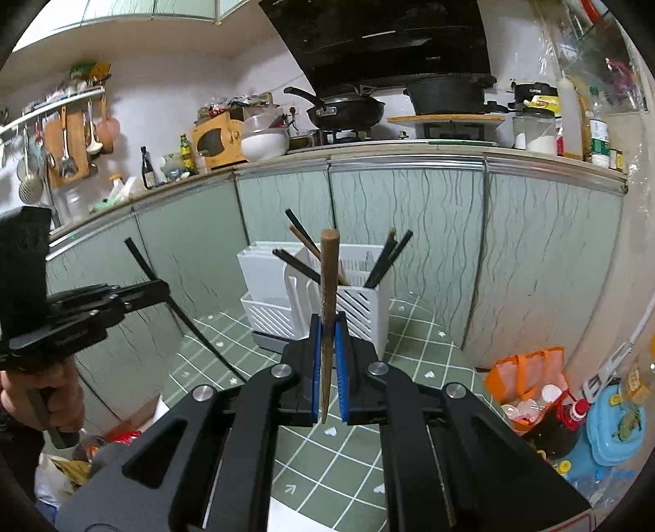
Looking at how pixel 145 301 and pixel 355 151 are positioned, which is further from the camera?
pixel 355 151

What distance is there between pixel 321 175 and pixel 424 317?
1.678ft

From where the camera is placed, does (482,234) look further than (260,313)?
Yes

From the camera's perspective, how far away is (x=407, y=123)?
76.4cm

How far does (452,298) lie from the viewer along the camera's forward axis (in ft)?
2.220

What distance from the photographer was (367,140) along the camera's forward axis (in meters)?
0.855

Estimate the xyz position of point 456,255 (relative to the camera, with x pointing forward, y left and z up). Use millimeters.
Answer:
(622, -358, 15)

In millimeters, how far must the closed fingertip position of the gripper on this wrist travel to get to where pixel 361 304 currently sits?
202

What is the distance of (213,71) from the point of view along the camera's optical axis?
47.93 inches

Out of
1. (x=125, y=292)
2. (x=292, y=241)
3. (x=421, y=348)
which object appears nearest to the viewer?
(x=125, y=292)

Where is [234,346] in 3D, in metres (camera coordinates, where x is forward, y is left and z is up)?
(0.465, 0.182, -0.170)

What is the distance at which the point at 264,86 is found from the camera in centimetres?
131.4

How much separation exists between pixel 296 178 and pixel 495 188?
601 millimetres

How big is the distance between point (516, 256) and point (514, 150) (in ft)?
0.873

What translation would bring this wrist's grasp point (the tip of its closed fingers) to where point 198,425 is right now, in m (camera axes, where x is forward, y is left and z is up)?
(-0.078, 0.035, -0.008)

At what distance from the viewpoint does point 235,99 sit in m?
1.001

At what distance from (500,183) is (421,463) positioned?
0.623 m

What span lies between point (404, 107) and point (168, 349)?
1464 millimetres

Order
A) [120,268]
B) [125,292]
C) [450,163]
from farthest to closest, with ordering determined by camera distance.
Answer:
[120,268]
[450,163]
[125,292]

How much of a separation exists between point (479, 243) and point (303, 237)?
497 mm

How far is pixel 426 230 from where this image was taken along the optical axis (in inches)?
25.31

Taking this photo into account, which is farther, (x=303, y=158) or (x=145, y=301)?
(x=303, y=158)

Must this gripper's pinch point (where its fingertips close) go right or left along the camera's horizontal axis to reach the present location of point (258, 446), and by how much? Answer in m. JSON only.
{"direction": "left", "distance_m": 0.018}

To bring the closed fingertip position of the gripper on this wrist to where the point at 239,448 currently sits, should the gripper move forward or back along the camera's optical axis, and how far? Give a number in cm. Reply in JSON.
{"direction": "back", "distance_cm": 8.2}

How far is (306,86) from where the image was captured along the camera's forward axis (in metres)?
1.194

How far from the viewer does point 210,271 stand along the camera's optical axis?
933 millimetres

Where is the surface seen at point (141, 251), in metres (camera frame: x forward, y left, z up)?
(0.673, 0.604, 0.035)
